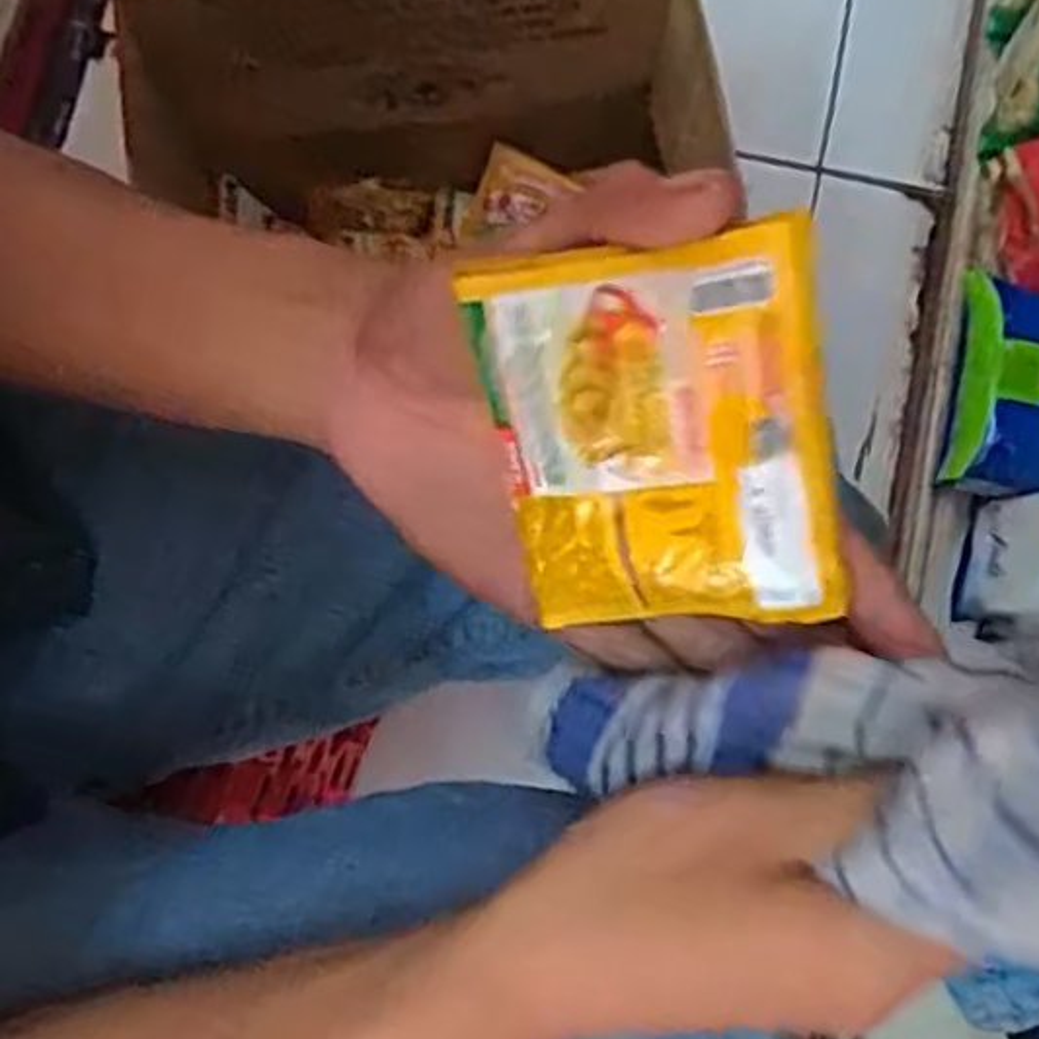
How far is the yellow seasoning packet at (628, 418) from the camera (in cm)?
25.6
